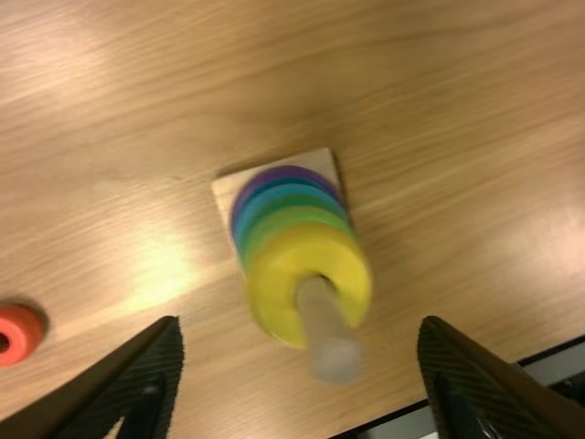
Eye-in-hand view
### Relative to the surface at x=372, y=40, how far back does the surface at x=331, y=410 sit in m?
around 0.056 metres

### What's the distance to the surface at x=336, y=46 from the camera position in m?
around 0.251 metres

### What depth does the camera see the surface at x=500, y=102 at in m?
around 0.273 metres

### Find the real distance, not the image one, between the surface at x=500, y=102 and the surface at x=356, y=216. Answer in m.
around 0.141 metres

